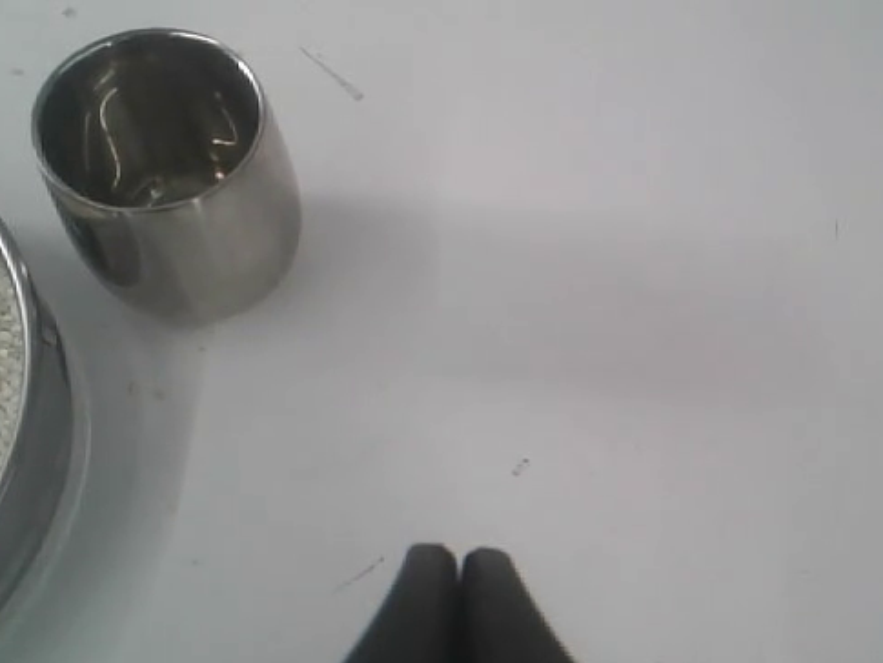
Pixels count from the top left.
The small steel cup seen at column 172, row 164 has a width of 7.5 cm.
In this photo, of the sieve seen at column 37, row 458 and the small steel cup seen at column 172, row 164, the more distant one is the small steel cup.
